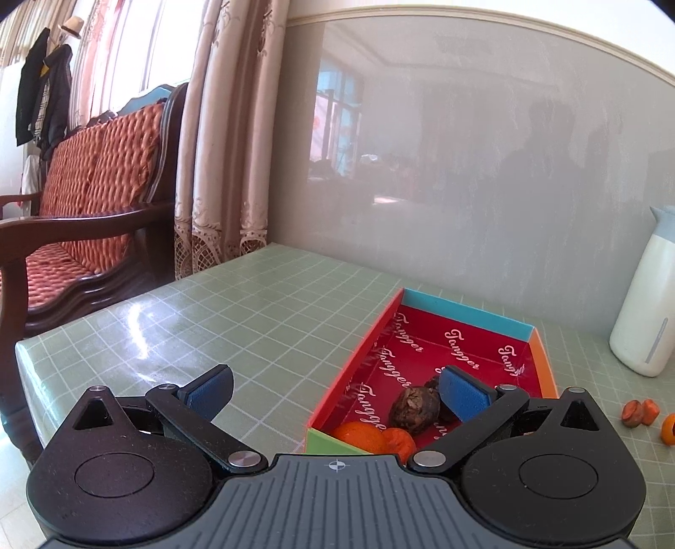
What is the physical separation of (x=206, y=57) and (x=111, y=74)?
1.412 meters

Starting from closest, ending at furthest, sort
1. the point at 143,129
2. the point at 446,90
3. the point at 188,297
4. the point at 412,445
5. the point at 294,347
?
1. the point at 412,445
2. the point at 294,347
3. the point at 188,297
4. the point at 446,90
5. the point at 143,129

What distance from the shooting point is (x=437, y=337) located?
358 mm

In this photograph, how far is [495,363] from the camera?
0.334 metres

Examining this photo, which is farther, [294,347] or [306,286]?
[306,286]

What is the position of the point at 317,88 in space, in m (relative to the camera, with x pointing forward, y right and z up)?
(0.568, -0.042, 0.428)

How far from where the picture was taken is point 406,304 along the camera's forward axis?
36.2 cm

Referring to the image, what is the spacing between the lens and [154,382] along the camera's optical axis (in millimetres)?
237

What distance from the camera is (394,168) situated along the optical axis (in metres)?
0.555

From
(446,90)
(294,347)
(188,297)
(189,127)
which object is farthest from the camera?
(189,127)

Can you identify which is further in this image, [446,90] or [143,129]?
[143,129]

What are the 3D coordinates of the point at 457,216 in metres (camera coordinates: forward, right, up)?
(0.528, 0.215, 0.136)

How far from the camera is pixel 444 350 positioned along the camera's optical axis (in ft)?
1.149

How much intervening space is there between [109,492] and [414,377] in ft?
0.950

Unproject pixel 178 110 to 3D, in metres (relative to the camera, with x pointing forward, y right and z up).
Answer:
(0.603, -0.386, 0.439)

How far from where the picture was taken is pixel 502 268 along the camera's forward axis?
20.25 inches

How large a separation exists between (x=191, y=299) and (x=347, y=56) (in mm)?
552

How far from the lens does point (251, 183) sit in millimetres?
615

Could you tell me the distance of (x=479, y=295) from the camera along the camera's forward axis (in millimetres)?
548

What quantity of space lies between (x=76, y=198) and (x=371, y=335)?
1265mm

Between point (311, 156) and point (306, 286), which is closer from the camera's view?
point (306, 286)

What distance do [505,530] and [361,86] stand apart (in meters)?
0.664

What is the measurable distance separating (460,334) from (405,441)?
187 millimetres
